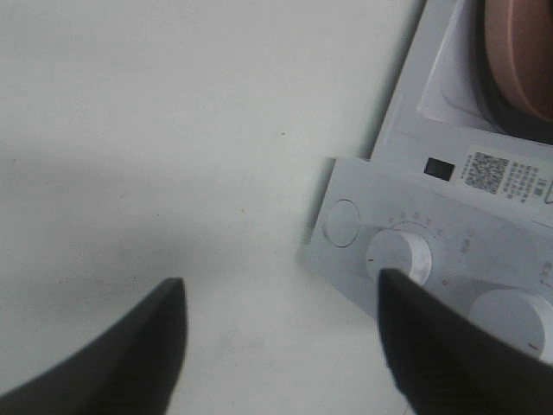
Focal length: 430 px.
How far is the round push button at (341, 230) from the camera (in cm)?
32.7
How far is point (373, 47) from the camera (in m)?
0.339
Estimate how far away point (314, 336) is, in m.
0.410
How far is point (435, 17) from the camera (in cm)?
31.8
